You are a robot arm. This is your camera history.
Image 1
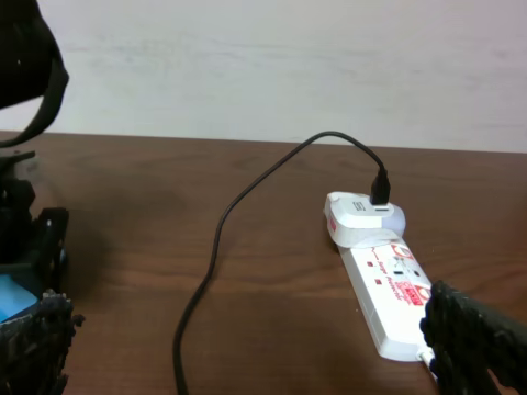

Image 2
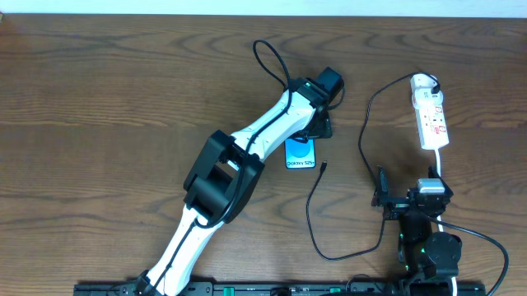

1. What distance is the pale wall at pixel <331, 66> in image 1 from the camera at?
55.4cm
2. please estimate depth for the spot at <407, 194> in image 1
49.4cm
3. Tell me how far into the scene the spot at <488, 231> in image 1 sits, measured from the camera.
43.1cm
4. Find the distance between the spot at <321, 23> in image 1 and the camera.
52.2cm
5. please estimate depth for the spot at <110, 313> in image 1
28.6cm
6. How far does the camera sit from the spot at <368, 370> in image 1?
26.6cm
